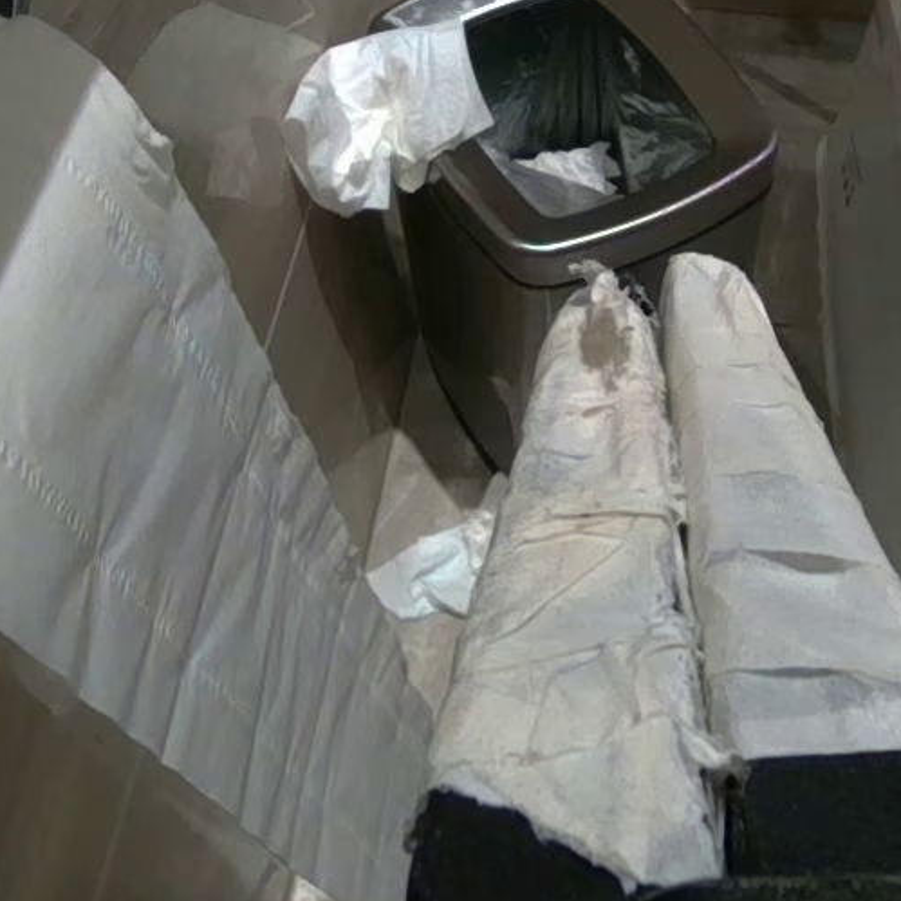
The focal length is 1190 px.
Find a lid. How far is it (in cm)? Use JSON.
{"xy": [616, 161], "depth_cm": 81.7}
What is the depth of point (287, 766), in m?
0.35
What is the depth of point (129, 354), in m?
0.25
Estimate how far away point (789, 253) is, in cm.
99.5
